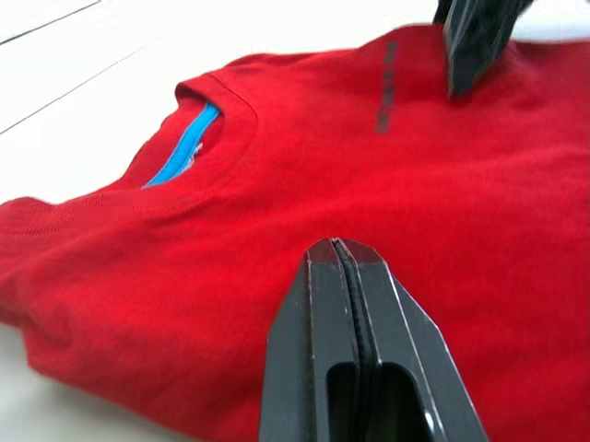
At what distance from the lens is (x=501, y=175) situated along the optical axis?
11.6 cm

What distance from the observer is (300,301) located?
0.066 meters

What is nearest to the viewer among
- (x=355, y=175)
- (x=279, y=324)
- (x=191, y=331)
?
(x=279, y=324)

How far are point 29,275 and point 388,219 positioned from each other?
9.9 centimetres

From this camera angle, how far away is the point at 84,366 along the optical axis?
0.283 ft

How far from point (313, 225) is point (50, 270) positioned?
7.3cm

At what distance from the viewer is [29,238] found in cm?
11.5

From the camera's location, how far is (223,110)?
0.160 m

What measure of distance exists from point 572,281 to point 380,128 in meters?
0.082

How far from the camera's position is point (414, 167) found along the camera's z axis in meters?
0.124

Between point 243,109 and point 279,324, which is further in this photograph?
point 243,109

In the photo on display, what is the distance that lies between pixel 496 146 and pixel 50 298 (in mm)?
147

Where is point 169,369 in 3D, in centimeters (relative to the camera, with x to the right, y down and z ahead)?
(-2.9, 3.4, 8.3)

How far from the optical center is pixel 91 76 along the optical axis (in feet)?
0.831

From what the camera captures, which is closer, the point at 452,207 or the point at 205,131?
the point at 452,207

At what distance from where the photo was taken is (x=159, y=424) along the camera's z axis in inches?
3.26

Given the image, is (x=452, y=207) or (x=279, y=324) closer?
(x=279, y=324)

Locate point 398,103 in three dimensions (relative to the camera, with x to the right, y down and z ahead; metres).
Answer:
(0.044, -0.049, 0.153)

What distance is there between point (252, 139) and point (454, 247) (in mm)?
86

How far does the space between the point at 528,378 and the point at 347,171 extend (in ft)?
0.259

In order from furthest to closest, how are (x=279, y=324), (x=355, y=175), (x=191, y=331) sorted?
(x=355, y=175) → (x=191, y=331) → (x=279, y=324)

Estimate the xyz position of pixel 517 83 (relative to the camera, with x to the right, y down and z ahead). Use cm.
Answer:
(9.1, -5.6, 14.7)

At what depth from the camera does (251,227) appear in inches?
4.30
